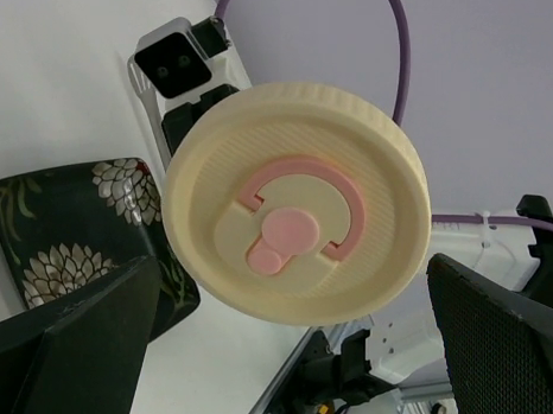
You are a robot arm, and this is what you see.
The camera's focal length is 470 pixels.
<question>Please compare the lid near (298, 218) and the surface at (504, 266) and say which is nearer to the camera.</question>
<answer>For the lid near (298, 218) versus the surface at (504, 266), closer to the camera is the lid near (298, 218).</answer>
<question>How far does the surface at (309, 158) lie from the point of view of this shot? A rough figure will do.</question>
<answer>Seen from the camera, the surface at (309, 158) lies at a depth of 18cm.</answer>
<question>How far does the surface at (433, 186) lie from the point of view of this shot? A rough figure will do.</question>
<answer>The distance from the camera to the surface at (433, 186) is 84cm.</answer>
<question>What is the distance between the camera and the surface at (134, 90)? A rough figure will do.</question>
<answer>The distance from the camera to the surface at (134, 90) is 61cm.</answer>
<question>What depth would a depth sensor at the camera report for the surface at (274, 13)? A rough figure will do.</question>
<answer>In this image, the depth of the surface at (274, 13) is roughly 87cm.</answer>
